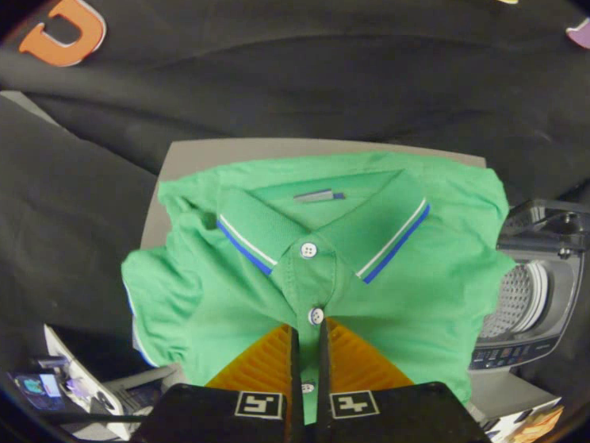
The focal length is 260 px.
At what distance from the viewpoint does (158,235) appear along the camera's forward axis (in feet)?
0.83

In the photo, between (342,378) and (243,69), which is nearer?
(342,378)

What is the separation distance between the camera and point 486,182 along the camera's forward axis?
0.649 ft

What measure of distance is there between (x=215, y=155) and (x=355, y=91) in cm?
50.4

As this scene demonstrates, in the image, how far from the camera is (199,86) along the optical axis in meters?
0.54

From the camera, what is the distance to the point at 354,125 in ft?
2.63

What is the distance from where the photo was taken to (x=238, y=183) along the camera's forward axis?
0.756ft

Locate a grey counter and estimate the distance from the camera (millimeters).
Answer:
(179, 159), 275 millimeters

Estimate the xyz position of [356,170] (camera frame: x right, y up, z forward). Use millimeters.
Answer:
(55, 53, 220)

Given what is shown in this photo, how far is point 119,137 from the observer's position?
69.0cm

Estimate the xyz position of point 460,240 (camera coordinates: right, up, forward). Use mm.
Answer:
(146, -20, 191)

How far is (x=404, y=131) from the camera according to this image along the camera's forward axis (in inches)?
32.30

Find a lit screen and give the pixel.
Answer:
(40, 387)

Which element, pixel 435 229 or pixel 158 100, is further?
pixel 158 100

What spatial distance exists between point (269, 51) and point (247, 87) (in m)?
0.17

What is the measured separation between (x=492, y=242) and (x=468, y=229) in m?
0.03

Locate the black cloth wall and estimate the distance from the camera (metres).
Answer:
(306, 84), 0.555 metres

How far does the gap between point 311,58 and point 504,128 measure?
28.85 inches

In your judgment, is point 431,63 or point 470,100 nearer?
point 431,63

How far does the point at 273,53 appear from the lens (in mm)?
424
